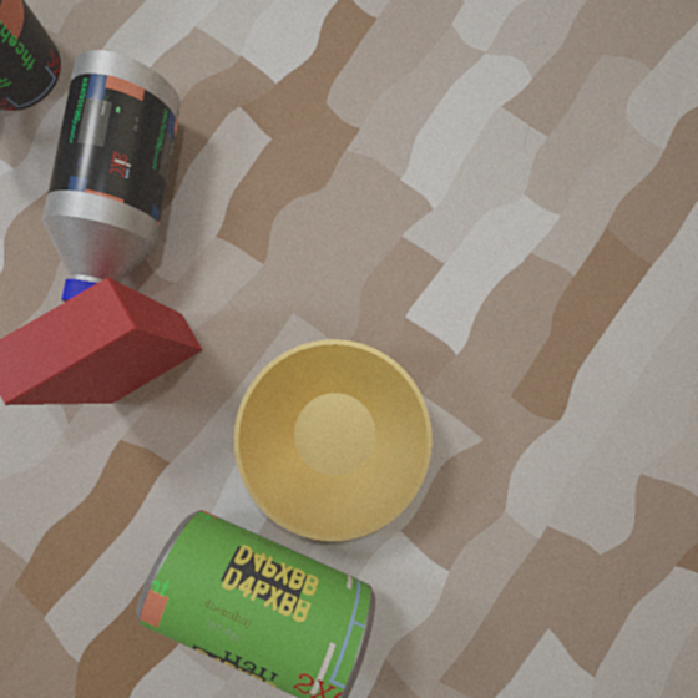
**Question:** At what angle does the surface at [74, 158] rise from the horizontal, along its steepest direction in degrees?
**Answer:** 9

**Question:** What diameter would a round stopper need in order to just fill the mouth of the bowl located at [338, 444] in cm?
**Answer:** 11.4

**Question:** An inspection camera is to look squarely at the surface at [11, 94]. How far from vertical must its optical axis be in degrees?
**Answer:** 85

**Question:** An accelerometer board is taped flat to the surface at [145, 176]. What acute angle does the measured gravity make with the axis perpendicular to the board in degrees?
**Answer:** 64

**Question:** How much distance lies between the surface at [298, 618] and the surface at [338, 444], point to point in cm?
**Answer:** 10.3

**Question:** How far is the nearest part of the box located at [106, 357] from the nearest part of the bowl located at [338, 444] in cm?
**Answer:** 4.9

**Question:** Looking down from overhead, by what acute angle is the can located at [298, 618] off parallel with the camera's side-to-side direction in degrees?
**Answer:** 23

